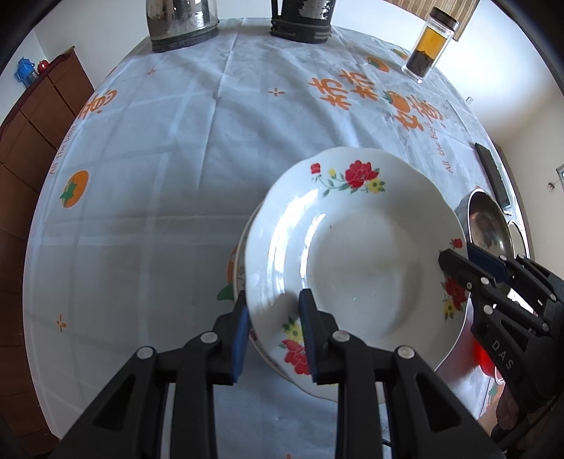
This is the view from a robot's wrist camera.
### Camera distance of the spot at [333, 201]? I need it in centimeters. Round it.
about 15cm

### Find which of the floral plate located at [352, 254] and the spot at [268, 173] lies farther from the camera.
the spot at [268, 173]

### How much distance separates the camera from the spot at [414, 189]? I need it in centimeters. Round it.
about 15cm

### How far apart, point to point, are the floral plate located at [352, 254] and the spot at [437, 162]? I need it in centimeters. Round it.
about 24cm

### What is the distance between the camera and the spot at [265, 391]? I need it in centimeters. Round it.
about 15cm

